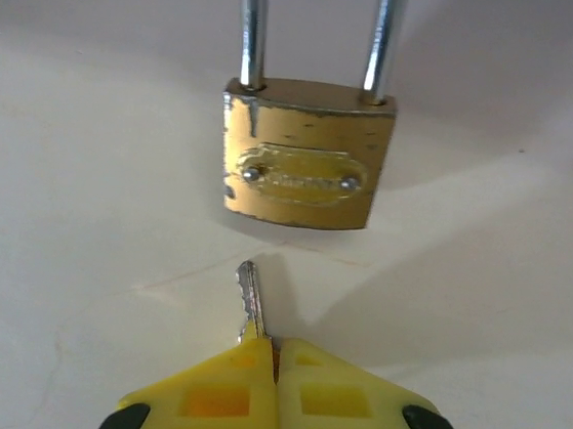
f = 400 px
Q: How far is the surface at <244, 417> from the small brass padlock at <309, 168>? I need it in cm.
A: 4 centimetres
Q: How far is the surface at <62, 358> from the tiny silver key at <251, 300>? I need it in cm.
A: 5 centimetres
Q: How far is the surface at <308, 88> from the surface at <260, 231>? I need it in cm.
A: 4 centimetres
